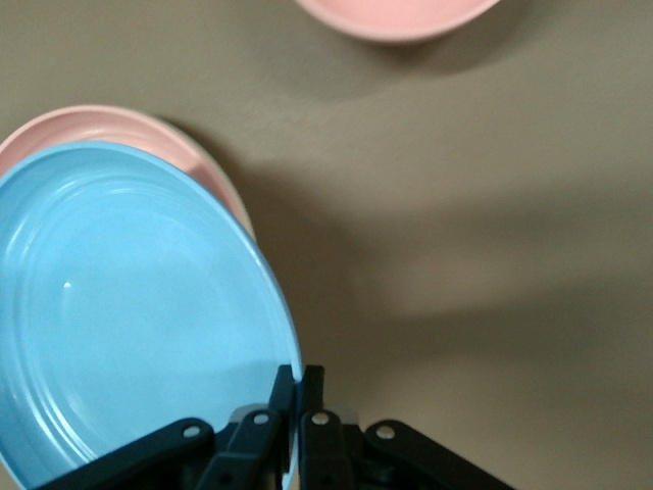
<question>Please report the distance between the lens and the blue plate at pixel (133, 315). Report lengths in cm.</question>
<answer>17.8</answer>
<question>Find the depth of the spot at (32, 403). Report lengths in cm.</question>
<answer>18.4</answer>
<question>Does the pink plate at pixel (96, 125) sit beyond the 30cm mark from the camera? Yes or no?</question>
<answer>no</answer>
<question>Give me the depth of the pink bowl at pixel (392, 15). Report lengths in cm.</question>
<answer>20.8</answer>
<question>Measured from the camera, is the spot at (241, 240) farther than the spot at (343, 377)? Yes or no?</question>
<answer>no</answer>
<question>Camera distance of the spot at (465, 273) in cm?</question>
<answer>23.9</answer>
